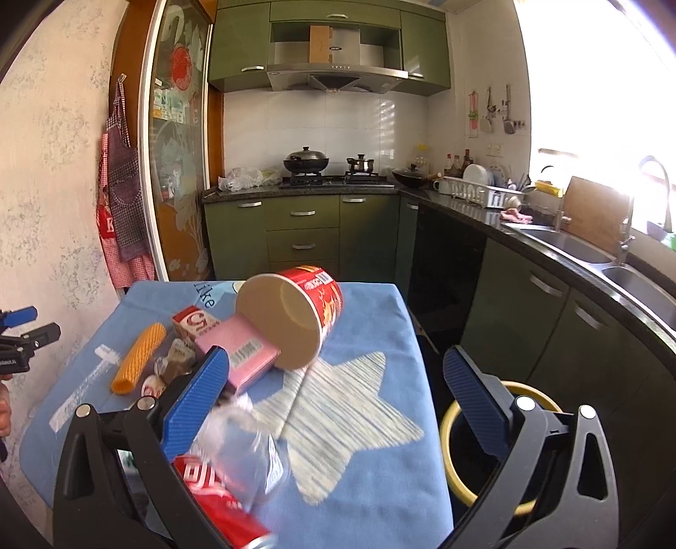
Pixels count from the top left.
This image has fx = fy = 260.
Estimate the distance between the camera and pixel (259, 161).
A. 1315 mm
B. 1854 mm
B
distance camera pixel (354, 171)
A. 3557 mm
B. 14804 mm
C. 1743 mm
D. 7256 mm
C
What's the z-distance of pixel (311, 395) from the camera?
A. 145 mm
B. 287 mm
B
Pixel (362, 373) or pixel (325, 447), which one's closer?
A. pixel (325, 447)
B. pixel (362, 373)
A
Length of the straight line joining pixel (354, 171) and pixel (311, 395)?
A. 1716 mm
B. 3083 mm
C. 955 mm
A
